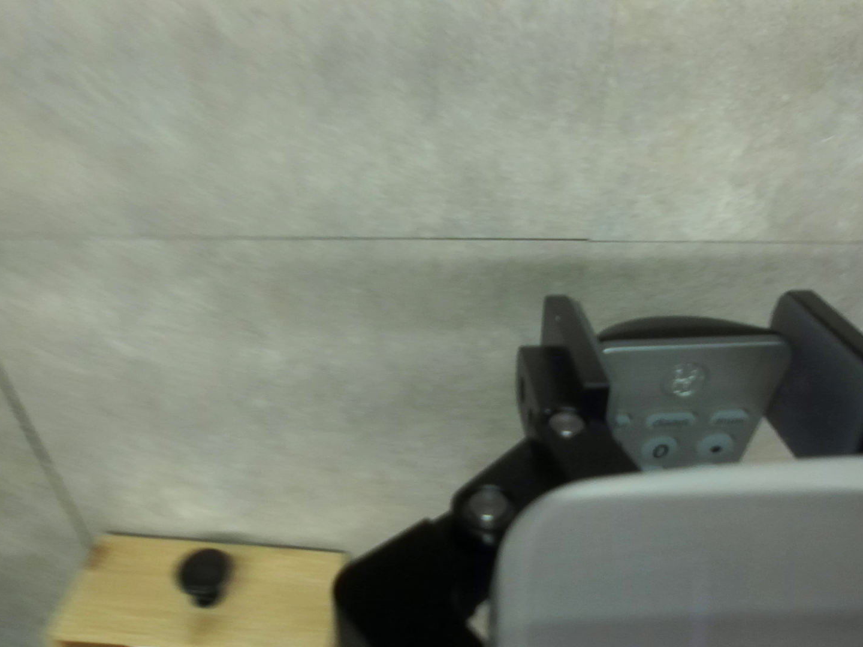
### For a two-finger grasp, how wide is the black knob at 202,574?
Roughly 2.9 cm.

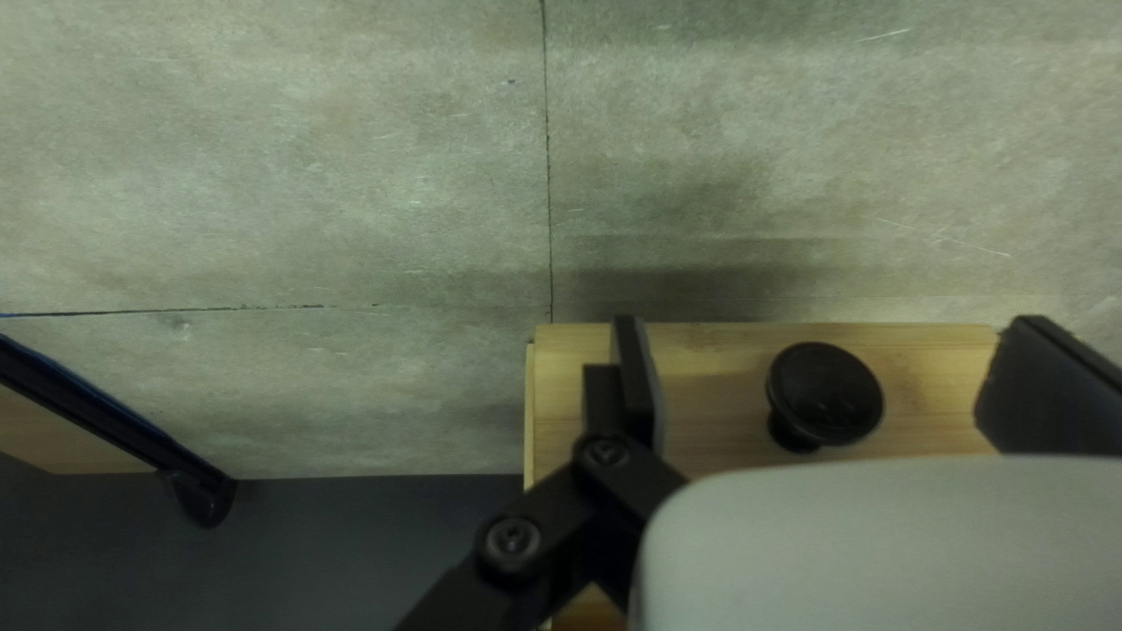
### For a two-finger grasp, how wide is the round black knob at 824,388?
Roughly 3.1 cm.

